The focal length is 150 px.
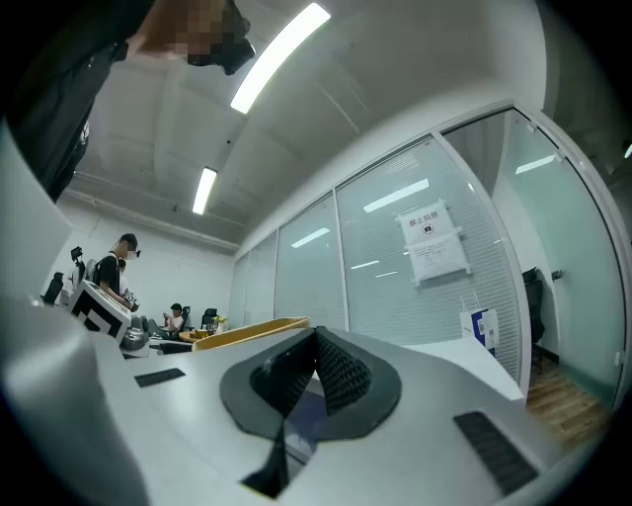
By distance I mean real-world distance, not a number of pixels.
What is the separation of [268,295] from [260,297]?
25.5 cm

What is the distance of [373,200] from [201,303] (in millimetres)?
3999

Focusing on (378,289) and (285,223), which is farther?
(285,223)

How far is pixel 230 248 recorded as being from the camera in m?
3.609

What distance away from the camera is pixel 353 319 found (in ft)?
3.438

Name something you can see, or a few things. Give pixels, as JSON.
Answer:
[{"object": "person", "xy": [121, 264]}]

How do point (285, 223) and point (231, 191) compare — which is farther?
point (231, 191)

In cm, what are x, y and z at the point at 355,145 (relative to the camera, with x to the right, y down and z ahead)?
(45.6, -127.8, 150.9)

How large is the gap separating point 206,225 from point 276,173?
2359 mm

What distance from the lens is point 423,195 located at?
87.8 cm

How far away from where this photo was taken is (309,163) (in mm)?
2139

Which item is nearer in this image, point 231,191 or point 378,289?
point 378,289

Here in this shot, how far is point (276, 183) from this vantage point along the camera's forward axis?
2852 millimetres

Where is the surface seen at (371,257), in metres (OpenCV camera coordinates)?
(0.411, 0.024, 1.070)

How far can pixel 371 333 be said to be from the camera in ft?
3.028

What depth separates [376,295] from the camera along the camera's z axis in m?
0.975

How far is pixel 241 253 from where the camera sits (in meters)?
3.402

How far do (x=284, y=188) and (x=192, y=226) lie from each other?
2683 mm
